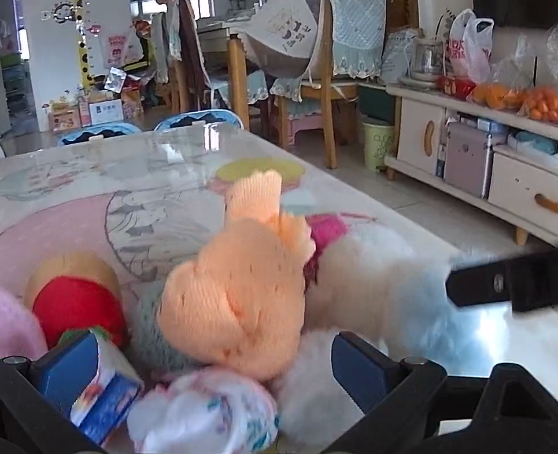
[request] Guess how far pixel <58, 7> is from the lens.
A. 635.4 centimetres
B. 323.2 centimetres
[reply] B.
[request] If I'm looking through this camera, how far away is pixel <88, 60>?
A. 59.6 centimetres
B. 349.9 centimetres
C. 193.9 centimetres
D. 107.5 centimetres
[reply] B.
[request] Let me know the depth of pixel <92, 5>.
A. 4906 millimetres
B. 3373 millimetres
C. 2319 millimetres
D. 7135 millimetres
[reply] B.
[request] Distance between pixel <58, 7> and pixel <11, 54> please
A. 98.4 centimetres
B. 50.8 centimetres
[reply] A.
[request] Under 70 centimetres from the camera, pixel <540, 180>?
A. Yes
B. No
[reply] B.
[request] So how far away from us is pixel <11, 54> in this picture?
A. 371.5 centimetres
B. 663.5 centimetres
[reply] A.
